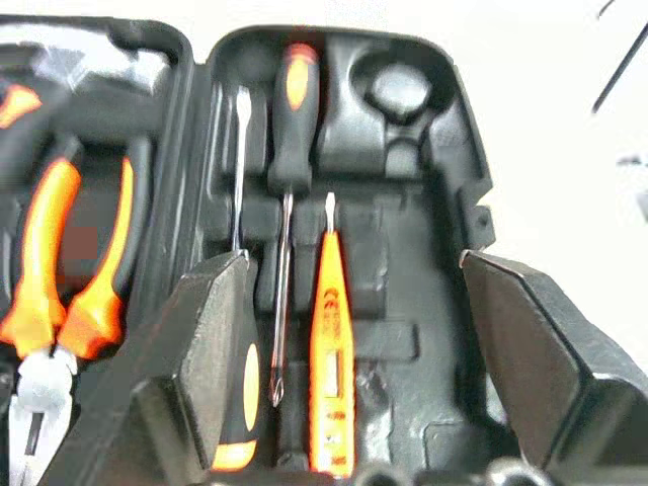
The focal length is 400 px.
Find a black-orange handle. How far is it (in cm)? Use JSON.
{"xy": [91, 328], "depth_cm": 11.3}
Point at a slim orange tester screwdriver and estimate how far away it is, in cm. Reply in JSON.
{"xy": [331, 333], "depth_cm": 12.6}
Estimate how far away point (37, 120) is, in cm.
14.9
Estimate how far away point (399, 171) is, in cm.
16.9
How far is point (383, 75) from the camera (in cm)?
18.8
